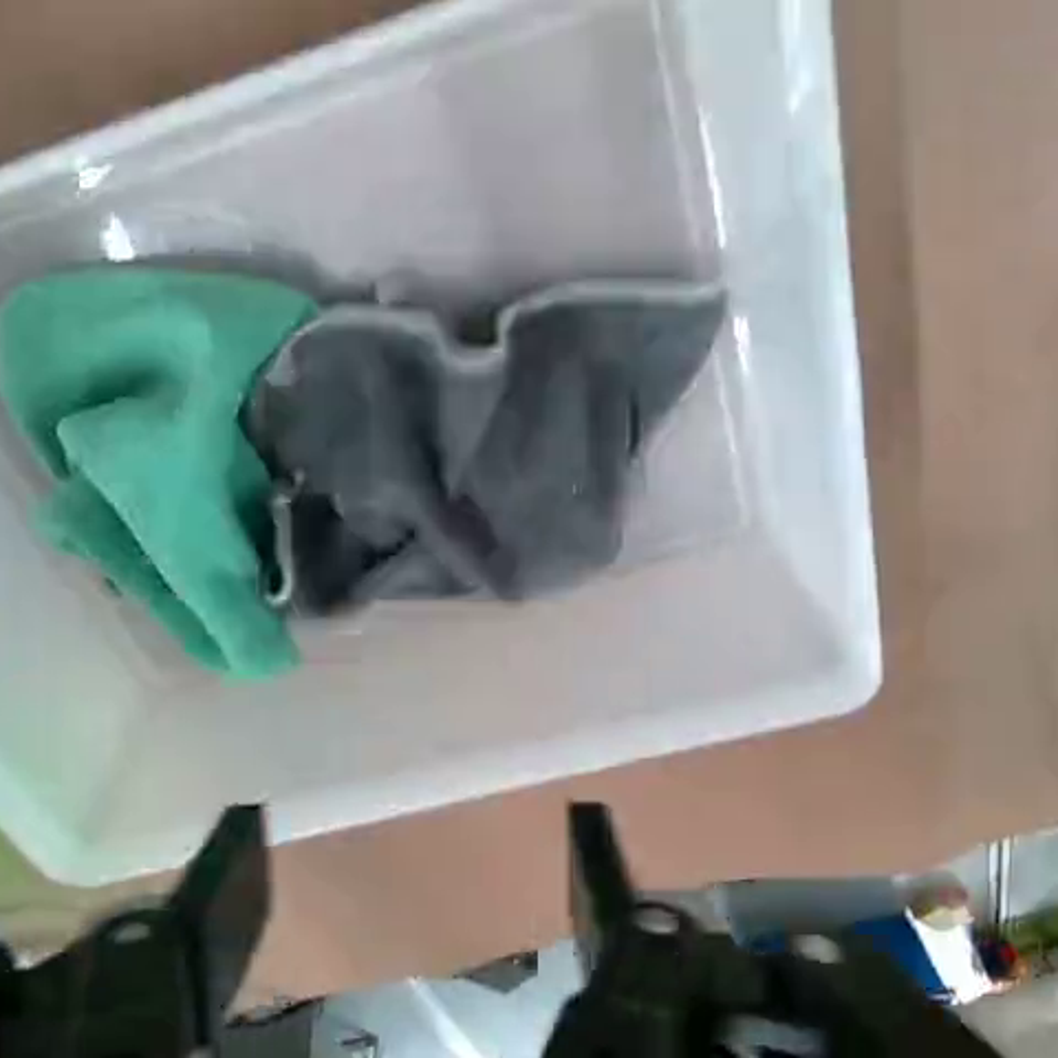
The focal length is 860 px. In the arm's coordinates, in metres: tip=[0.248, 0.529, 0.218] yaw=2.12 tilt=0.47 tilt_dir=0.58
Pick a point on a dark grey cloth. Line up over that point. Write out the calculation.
Dark grey cloth: at (455, 468)
Spot straight below the gripper: (438, 415)
Offset right in the image ≈ 0.006 m
Offset up in the image ≈ -0.019 m
Image right, in the arm's axes = (cos(yaw), sin(yaw)) = (cos(2.12), sin(2.12)) = (-0.522, 0.853)
Image up, in the arm's axes = (-sin(yaw), cos(yaw)) = (-0.853, -0.522)
Move = offset right · image right + offset up · image up = 0.006 · (-0.522, 0.853) + (-0.019) · (-0.853, -0.522) = (0.013, 0.015) m
New position = tip + move = (0.248, 0.529) + (0.013, 0.015) = (0.261, 0.544) m
Length of the move = √(0.013² + 0.015²) = 0.01985 m
Lined up already (within 0.02 m)? 0.01985 < 0.02, so yes
